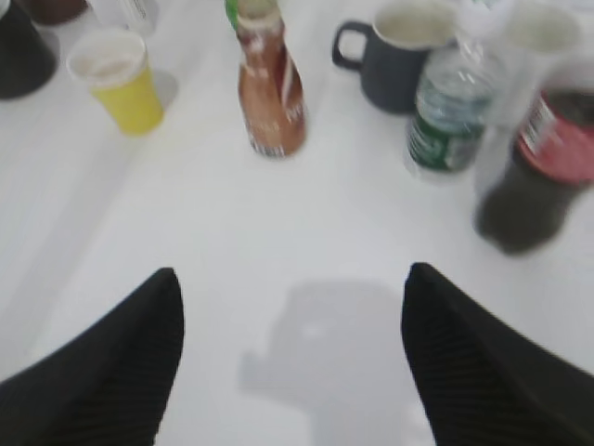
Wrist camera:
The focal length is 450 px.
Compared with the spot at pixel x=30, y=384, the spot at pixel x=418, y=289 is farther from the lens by 0.036 meters.
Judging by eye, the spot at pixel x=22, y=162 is 0.469 meters from the camera.
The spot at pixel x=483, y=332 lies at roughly 0.085 meters from the camera.
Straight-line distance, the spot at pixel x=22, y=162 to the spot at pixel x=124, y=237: 0.164 meters.
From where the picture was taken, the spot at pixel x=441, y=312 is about 0.095 meters away.
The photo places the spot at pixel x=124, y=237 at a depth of 0.401 meters.
